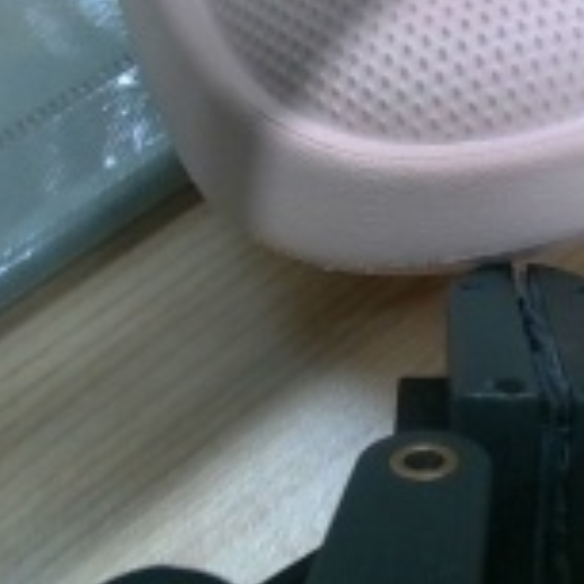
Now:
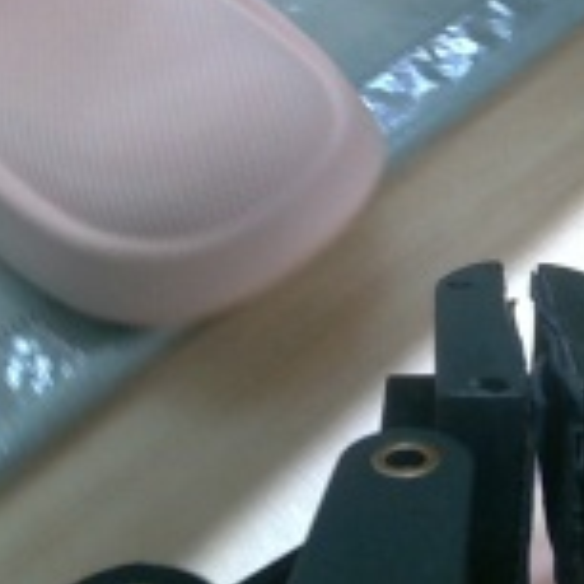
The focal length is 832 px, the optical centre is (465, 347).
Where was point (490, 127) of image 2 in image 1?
out of view
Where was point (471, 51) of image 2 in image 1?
out of view
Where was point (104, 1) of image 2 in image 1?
out of view
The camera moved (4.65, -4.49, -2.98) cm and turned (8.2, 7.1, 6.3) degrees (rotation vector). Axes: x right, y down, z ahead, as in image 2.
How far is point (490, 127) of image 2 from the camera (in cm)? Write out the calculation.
Same point in image 1: out of view, so can't triangulate
Depth by eye ≈ 23.8 cm
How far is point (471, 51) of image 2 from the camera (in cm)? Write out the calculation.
Same point in image 1: out of view, so can't triangulate
Depth by eye ≈ 24.9 cm
